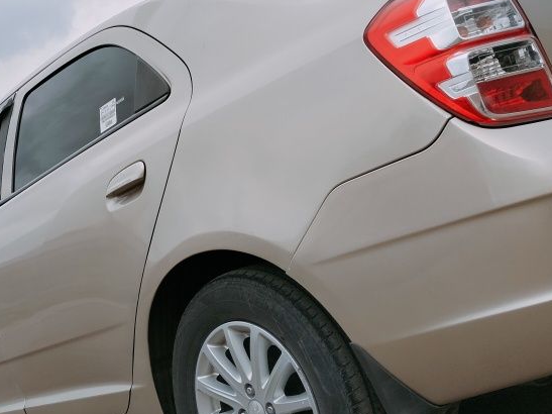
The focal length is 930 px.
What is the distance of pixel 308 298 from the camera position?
234 centimetres

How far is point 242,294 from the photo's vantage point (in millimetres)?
2427

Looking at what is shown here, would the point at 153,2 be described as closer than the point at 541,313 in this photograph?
No

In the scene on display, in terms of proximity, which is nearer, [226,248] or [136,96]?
[226,248]

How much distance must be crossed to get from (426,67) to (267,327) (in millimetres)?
768

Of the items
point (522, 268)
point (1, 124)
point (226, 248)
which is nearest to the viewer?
point (522, 268)

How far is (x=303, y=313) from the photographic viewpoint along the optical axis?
2.31 m

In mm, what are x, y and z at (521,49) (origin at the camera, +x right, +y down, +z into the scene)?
(557, -359, 2154)

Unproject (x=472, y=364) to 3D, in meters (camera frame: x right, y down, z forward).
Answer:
(0.44, 0.35, 2.17)

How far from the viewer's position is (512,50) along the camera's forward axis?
7.04 feet

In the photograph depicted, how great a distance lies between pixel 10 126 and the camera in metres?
3.68

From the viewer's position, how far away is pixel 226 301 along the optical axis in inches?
97.4

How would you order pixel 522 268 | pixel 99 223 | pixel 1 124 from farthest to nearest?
1. pixel 1 124
2. pixel 99 223
3. pixel 522 268

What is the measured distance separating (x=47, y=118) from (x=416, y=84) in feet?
5.80

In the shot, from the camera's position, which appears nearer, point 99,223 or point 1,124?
point 99,223

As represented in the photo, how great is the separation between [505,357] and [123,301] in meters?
1.15

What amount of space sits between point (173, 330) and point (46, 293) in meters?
0.56

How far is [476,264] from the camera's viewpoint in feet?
6.80

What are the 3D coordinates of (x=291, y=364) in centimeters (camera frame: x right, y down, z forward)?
(4, 39, 240)

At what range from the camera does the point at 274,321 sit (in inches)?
93.2

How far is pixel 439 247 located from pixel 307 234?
1.05ft

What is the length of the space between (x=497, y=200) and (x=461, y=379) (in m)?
0.44

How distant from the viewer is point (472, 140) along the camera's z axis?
204 cm
